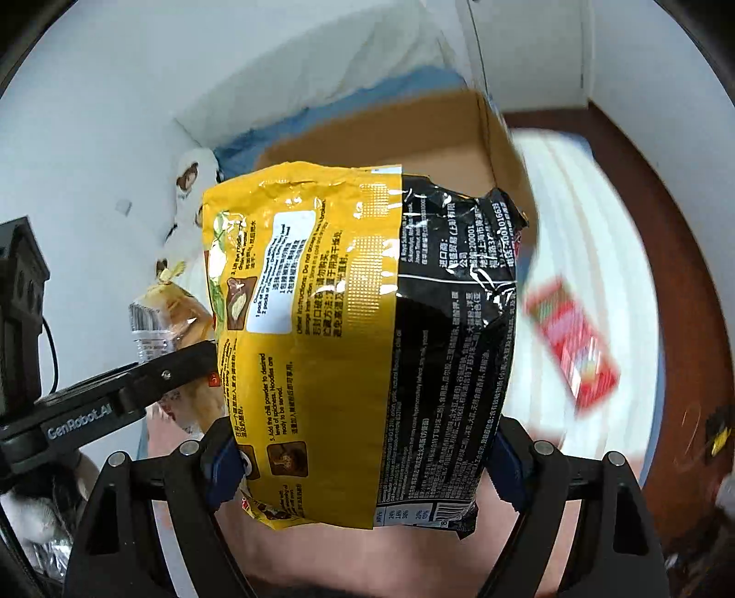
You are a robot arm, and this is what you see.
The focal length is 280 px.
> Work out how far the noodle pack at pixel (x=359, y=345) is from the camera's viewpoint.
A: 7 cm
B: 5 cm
A: 7 cm
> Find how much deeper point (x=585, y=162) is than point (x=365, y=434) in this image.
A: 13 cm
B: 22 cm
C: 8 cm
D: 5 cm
B: 22 cm
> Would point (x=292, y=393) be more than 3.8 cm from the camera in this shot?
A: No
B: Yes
B: Yes
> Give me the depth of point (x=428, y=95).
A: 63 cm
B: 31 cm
B: 31 cm
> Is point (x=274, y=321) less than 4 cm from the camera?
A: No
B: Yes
A: No
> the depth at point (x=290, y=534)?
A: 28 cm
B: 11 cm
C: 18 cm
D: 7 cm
A: 28 cm
